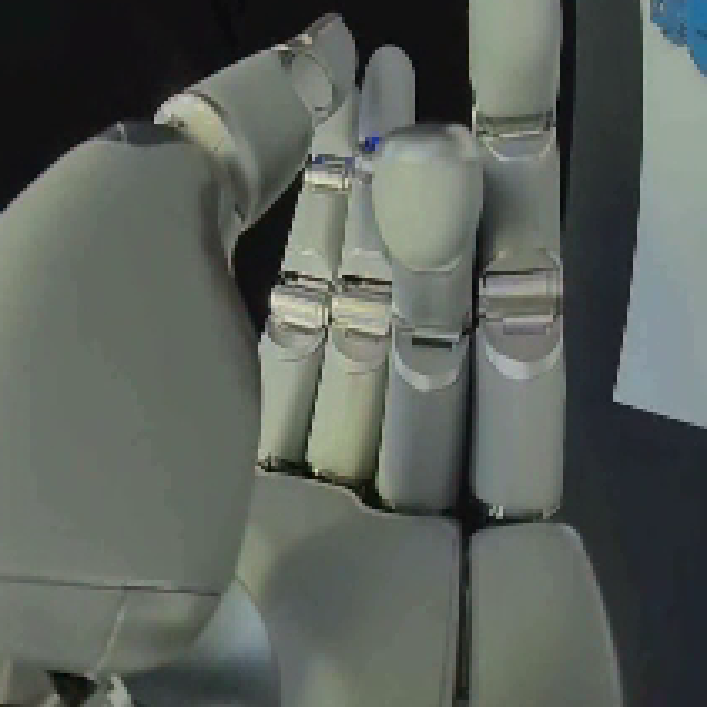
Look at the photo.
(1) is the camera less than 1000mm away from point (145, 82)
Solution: yep
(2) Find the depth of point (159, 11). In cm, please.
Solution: 52.7cm
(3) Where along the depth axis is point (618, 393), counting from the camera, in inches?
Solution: 10.2in
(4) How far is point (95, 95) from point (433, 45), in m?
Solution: 0.486m
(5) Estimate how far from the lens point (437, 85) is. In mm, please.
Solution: 565mm
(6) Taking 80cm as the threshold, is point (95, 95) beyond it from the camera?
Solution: nope
